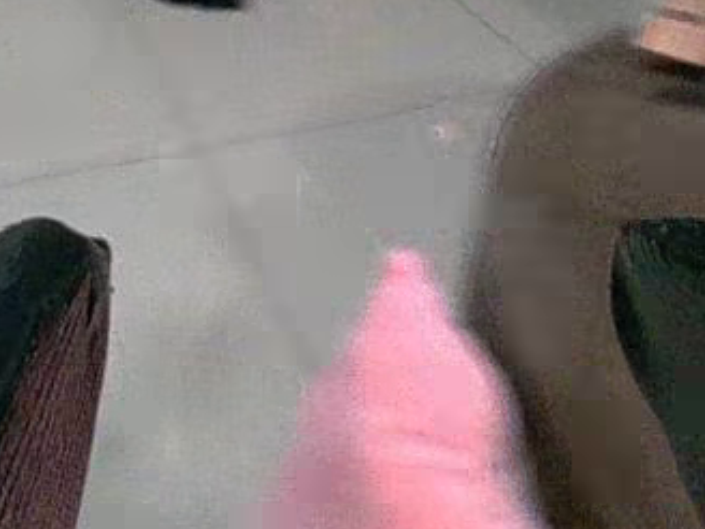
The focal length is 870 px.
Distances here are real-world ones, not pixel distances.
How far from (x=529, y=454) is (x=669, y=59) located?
0.249m

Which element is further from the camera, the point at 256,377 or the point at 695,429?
the point at 256,377

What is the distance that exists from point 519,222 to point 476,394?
0.367 ft

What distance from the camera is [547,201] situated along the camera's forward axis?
45.5 cm

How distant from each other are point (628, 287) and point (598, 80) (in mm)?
467

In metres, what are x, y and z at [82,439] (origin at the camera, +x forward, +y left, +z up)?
(0.095, 0.029, -0.019)

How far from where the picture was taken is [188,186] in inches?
41.40

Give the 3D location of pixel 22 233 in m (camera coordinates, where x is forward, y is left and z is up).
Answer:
(0.084, 0.033, 0.003)

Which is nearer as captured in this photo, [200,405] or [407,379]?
[407,379]

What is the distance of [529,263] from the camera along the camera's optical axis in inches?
16.95

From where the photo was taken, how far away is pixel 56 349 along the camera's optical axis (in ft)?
0.246

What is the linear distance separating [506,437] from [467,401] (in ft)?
0.089

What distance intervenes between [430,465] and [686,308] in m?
0.263

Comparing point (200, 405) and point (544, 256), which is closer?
point (544, 256)

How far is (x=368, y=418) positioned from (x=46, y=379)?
29.4 centimetres

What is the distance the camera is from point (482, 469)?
1.137ft

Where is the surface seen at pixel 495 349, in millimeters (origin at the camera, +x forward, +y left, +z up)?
(421, -67, -40)

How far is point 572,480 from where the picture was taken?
0.365m

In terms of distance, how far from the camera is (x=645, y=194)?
43.9 centimetres

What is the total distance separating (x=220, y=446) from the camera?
79.0 centimetres

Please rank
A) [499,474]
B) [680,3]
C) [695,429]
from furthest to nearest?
[680,3] → [499,474] → [695,429]

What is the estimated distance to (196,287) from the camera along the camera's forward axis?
0.924 meters

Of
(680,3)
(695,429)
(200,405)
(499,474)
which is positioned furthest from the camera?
(200,405)
